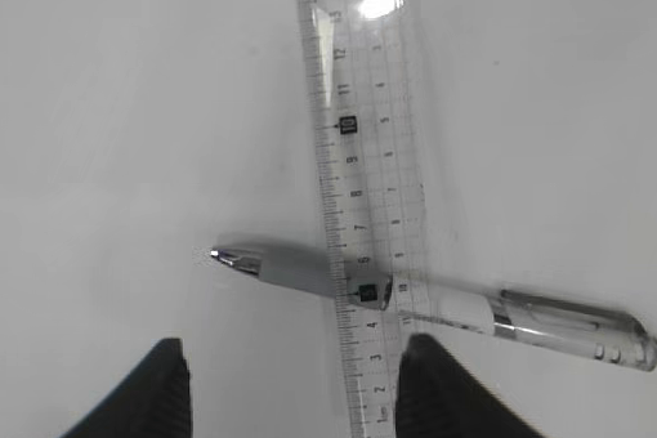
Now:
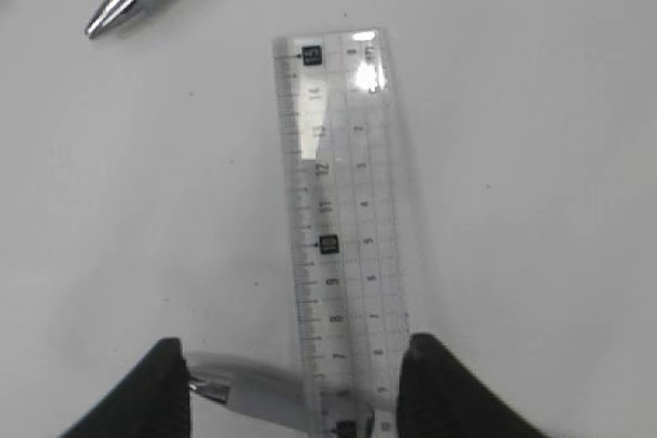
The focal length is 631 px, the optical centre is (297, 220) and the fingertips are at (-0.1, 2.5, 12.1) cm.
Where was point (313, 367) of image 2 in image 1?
[336, 238]
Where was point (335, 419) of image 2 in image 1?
[357, 283]
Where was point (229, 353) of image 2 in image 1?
[259, 230]
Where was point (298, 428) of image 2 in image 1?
[323, 293]
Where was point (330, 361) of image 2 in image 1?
[351, 232]
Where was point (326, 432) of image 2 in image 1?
[350, 295]
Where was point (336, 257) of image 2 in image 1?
[355, 136]
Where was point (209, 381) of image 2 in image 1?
[241, 257]
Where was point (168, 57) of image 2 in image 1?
out of view
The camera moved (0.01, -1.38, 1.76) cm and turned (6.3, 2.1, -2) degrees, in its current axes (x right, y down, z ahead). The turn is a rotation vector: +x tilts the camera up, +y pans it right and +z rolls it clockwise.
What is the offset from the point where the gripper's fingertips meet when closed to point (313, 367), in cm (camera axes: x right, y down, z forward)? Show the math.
Match in image 1: (336, 238)
Lens distortion: small
Without the rotation = (336, 238) rotated by (-6.3, -2.1, 2) degrees = (311, 309)
Parallax in y = 309 - 367 = -58 px
Pixels from centre = 309 - 220 = 89 px
Depth = (focal length * move down - pixels from centre * move ahead) / parallax = (631 * (-1.38) - 89 * 1.76) / (-58) = (-870.78 - 156.64) / (-58) = -1027.42 / (-58) = 17.7 cm
Right of the camera = (x - centre x) * depth / focal length = (313 - 297) * 17.7 / 631 = 0.4 cm
Down from the camera = (y - centre y) * depth / focal length = (367 - 220) * 17.7 / 631 = 4.1 cm
From the fingertips = (right, down, depth) - fingertips = (0.4, 4.1, 17.7) - (-0.1, 2.5, 12.1) = (0.5, 1.6, 5.6) cm
Between the fingers? no
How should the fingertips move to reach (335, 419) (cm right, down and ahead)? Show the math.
Match in image 1: (357, 283)
Lens distortion: small
Without the rotation = (357, 283) rotated by (-6.3, -2.1, 2) degrees = (331, 356)
Parallax in y = 356 - 419 = -63 px
Pixels from centre = 356 - 220 = 136 px
Depth = (focal length * move down - pixels from centre * move ahead) / parallax = (631 * (-1.38) - 136 * 1.76) / (-63) = (-870.78 - 239.36) / (-63) = -1110.14 / (-63) = 17.6 cm
Right of the camera = (x - centre x) * depth / focal length = (335 - 297) * 17.6 / 631 = 1.1 cm
Down from the camera = (y - centre y) * depth / focal length = (419 - 220) * 17.6 / 631 = 5.6 cm
From the fingertips = (right, down, depth) - fingertips = (1.1, 5.6, 17.6) - (-0.1, 2.5, 12.1) = (1.2, 3.1, 5.5) cm
Between the fingers? no
